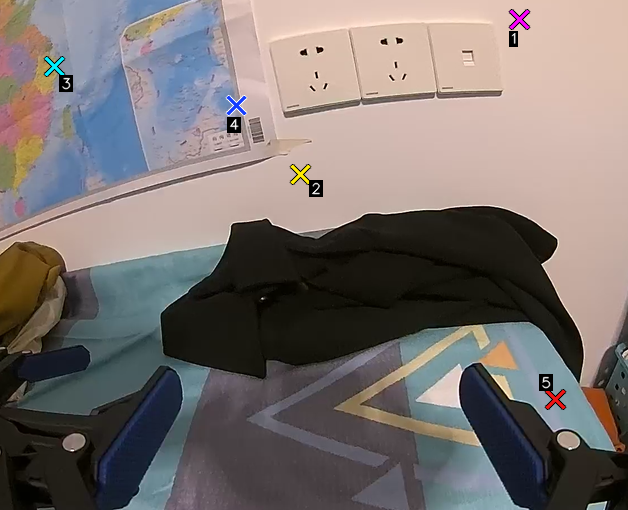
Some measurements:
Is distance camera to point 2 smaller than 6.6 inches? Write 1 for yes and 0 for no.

0

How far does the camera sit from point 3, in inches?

9.1

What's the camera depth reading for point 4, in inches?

9.9

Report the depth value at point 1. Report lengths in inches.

11.2

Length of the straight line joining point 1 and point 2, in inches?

13.3

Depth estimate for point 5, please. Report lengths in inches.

5.2

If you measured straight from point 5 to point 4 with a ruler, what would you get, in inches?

11.3

